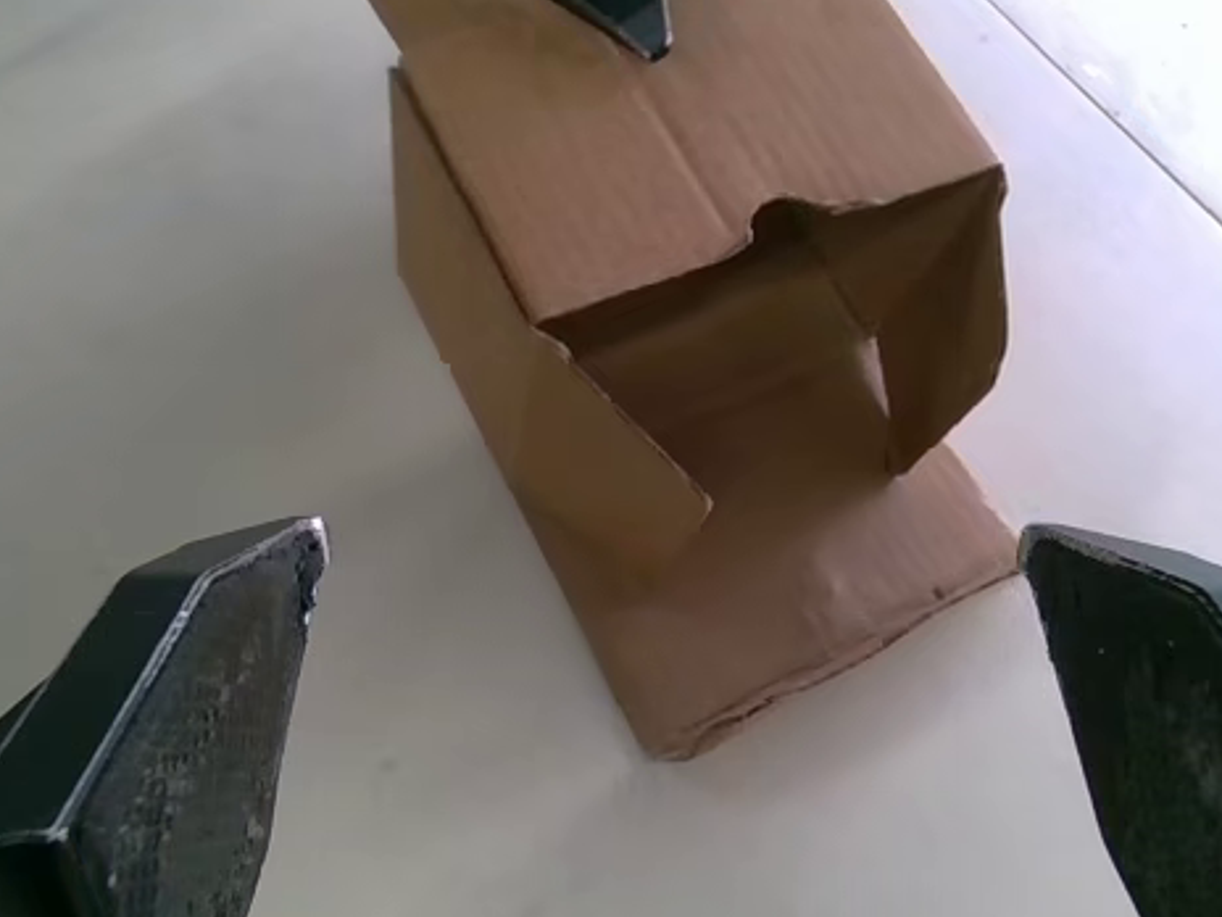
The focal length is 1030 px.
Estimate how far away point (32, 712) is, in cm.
6.4
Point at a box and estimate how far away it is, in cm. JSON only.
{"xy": [804, 154], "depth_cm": 17.9}
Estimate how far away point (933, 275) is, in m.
0.20
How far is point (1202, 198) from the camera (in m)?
0.28
